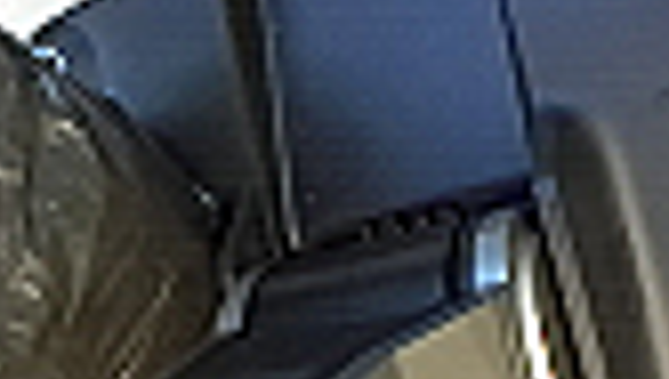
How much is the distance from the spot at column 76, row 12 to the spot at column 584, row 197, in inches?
16.2in.
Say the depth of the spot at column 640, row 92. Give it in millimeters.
369mm.
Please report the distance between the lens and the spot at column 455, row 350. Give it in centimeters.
29.0cm.
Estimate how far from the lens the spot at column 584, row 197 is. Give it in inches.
14.8in.
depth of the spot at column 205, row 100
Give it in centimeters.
52.2cm.
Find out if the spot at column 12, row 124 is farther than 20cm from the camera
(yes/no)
Yes.
